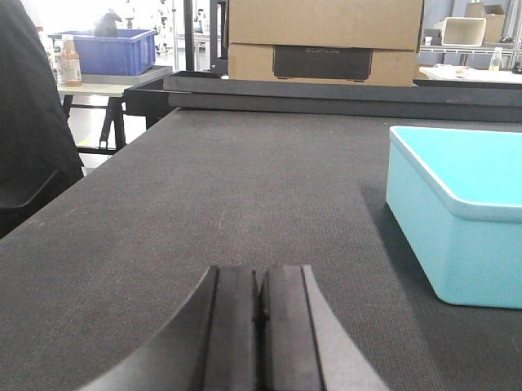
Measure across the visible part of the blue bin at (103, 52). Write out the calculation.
True span ~ 13.9 cm
Edges: (103, 37), (103, 74)
Span in pixels = 74 - 37 = 37 px
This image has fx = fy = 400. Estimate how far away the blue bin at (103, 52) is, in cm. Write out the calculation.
Depth = focal length * true span / span in pixels = 400 * 13.9 / 37 = 150.3 cm
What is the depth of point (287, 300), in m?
0.092
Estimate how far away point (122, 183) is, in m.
0.588
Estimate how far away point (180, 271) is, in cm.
38.1
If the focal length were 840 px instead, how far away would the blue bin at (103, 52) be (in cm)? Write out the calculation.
Depth = focal length * true span / span in pixels = 840 * 13.9 / 37 = 315.6 cm
